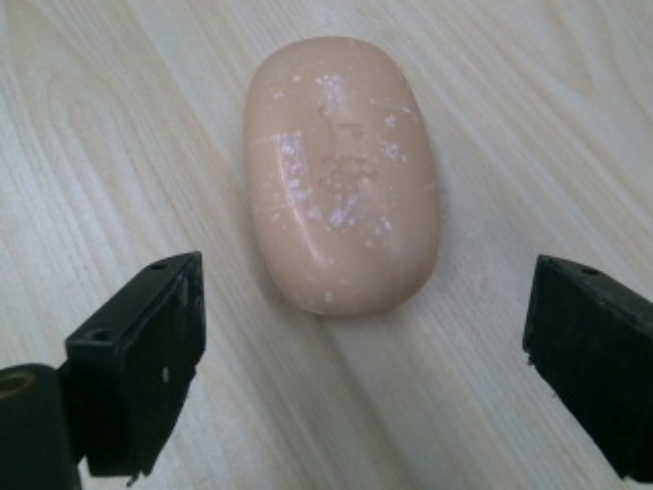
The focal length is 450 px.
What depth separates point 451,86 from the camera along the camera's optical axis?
167mm

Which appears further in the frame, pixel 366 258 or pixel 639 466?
pixel 366 258

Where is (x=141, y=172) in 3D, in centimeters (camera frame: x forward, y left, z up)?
(15.5, 6.5, 2.6)

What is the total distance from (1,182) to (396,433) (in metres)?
0.159

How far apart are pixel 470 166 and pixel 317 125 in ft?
0.205

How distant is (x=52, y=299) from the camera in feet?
0.475

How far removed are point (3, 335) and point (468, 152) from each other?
170 mm

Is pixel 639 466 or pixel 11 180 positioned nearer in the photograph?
pixel 639 466

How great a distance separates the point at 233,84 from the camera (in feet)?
0.537

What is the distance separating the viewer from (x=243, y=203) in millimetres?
154

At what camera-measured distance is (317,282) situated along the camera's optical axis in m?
0.126

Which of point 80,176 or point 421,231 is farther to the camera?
point 80,176

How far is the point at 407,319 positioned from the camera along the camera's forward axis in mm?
149

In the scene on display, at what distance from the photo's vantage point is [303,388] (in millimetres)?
143

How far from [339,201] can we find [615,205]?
106 mm

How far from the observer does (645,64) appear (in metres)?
0.171

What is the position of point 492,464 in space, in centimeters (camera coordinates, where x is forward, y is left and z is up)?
(14.1, -5.3, -7.0)
